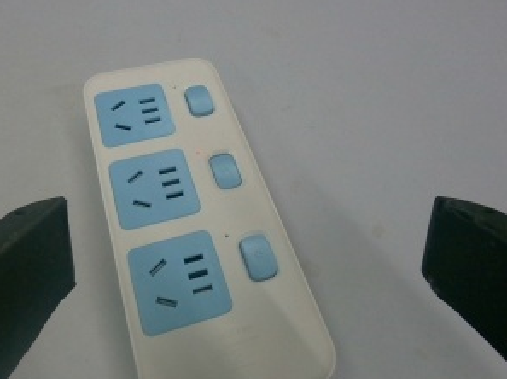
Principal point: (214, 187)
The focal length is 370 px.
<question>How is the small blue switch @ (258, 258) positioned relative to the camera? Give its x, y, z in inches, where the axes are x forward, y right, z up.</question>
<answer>(5.7, 0.7, -1.1)</answer>
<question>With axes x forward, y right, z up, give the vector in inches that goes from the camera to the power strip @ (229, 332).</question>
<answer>(5.3, 0.2, -2.1)</answer>
